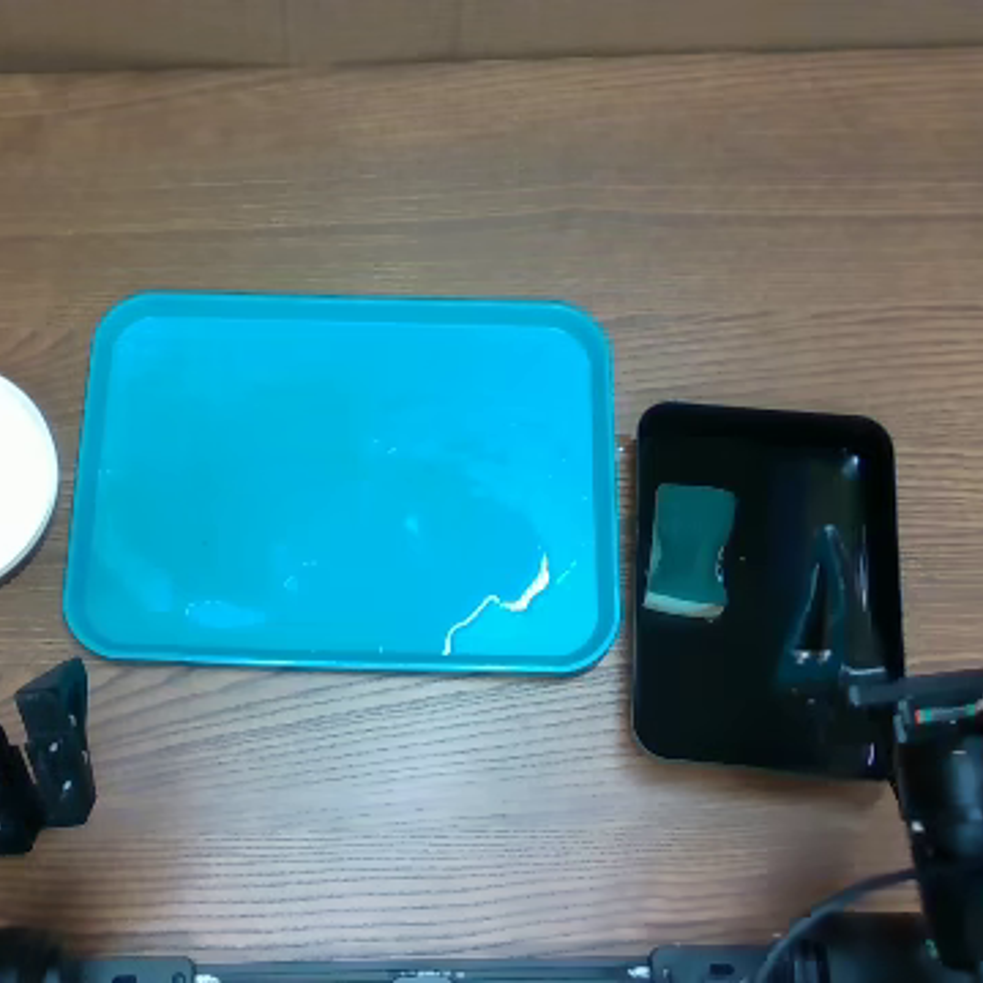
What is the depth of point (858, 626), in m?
0.567
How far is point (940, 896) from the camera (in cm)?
56.1
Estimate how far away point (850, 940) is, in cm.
68.8
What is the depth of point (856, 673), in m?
0.555
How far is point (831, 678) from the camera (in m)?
0.559
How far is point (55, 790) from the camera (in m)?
0.568
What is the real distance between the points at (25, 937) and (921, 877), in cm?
46.9
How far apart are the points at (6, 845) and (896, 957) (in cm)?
48.1
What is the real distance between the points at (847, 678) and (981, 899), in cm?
10.3
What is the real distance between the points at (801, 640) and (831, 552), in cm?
4.8
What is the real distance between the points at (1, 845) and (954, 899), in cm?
42.6
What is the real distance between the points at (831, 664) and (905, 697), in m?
0.034
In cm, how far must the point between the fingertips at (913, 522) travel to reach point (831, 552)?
5.4
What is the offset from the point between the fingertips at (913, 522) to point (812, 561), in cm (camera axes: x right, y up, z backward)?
-5.1, -1.8, 0.4
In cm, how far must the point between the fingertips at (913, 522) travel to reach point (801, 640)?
7.9
